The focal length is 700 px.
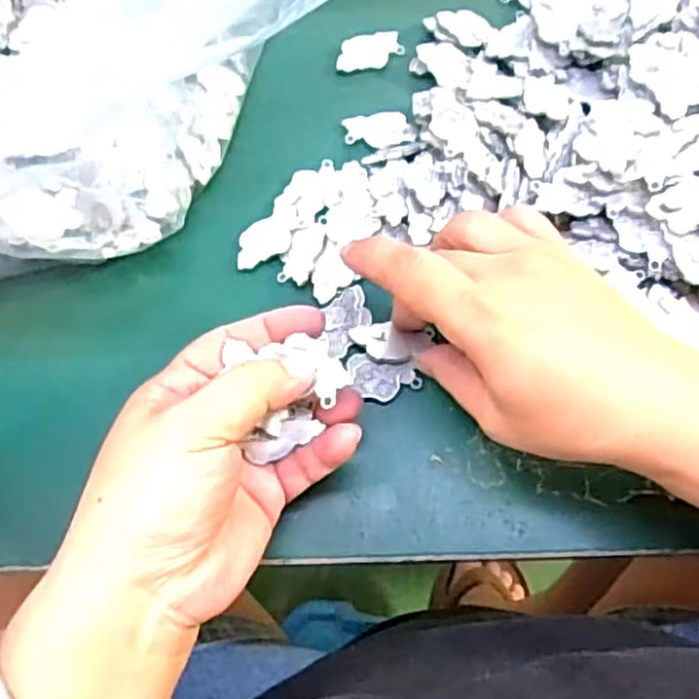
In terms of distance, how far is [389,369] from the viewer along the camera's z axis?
0.313m

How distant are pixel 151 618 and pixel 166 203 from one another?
186mm

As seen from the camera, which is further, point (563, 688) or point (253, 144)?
point (253, 144)

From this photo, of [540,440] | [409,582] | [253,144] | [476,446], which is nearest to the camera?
[540,440]

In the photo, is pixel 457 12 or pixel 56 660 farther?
pixel 457 12

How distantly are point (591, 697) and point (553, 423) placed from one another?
89mm

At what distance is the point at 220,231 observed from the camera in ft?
1.121

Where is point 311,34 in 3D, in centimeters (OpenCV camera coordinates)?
(-2.1, -17.4, 38.7)

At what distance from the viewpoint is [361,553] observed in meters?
0.289

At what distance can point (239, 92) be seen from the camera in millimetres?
369

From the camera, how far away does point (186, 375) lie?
0.266 meters

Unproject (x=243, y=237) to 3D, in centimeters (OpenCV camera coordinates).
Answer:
(-5.1, -5.4, 34.0)

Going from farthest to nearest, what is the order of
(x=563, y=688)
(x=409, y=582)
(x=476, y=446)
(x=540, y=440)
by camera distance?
(x=409, y=582) > (x=476, y=446) > (x=540, y=440) > (x=563, y=688)

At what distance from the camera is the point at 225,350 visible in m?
0.272

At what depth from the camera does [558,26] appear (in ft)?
1.208

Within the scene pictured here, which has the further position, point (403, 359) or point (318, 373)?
point (403, 359)

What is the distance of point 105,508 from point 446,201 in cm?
19.9

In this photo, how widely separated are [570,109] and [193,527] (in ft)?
0.858

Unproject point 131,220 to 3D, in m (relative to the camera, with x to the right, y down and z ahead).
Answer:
(-0.101, -0.060, 0.325)

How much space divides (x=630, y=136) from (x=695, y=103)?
0.033 m

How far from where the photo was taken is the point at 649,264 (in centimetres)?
30.9

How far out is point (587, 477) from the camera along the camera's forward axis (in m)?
0.299

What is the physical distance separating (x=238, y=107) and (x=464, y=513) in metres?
0.233
